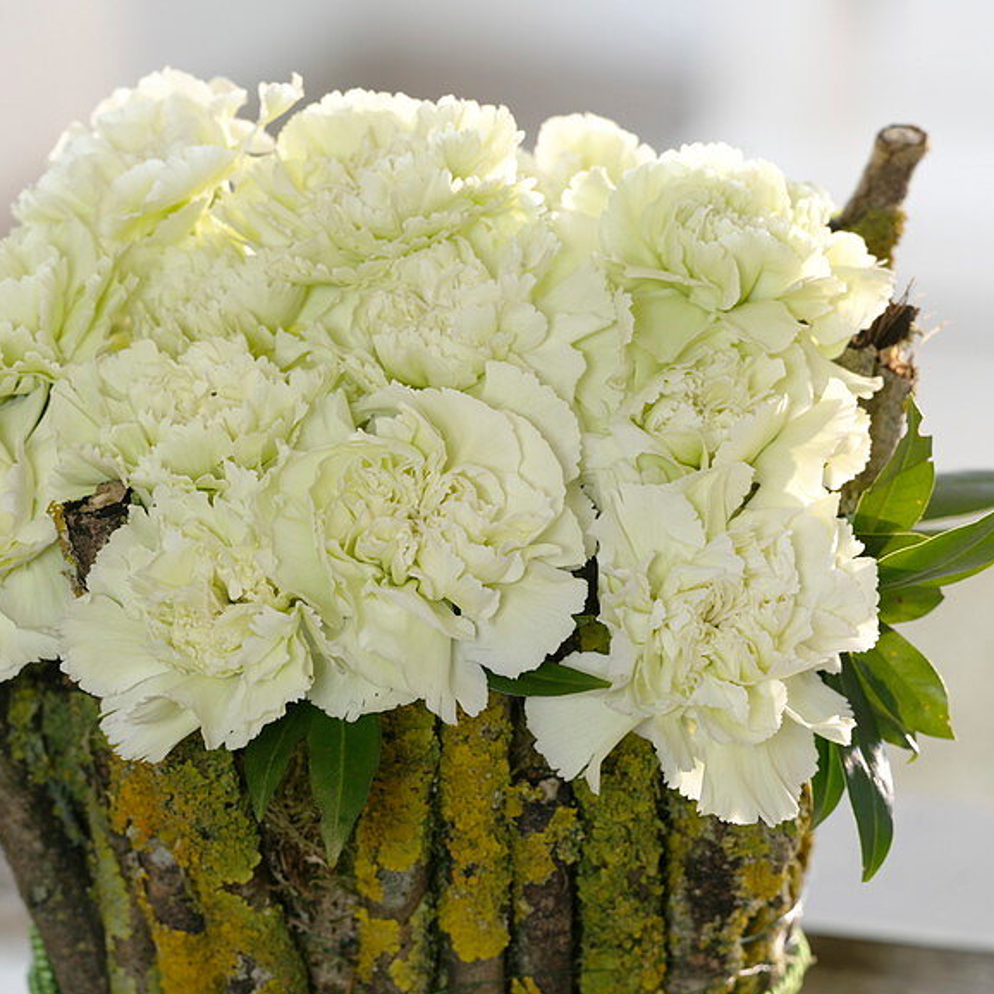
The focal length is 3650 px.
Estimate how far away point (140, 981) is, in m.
0.723
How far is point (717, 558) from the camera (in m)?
0.650
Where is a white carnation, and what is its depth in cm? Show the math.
Pixel: (717, 647)
Opposite edges: (595, 788), (831, 496)
Apparent size = √((831 − 595)² + (788 − 496)²) = 375 px
Actual size ≈ 6.7 cm
Distance = focal length × actual size ÷ apparent size = 3650 × 6.7 ÷ 375 = 65.2 cm
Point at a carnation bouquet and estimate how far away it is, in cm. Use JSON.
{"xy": [404, 659], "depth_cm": 65.6}
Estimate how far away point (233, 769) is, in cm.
69.1
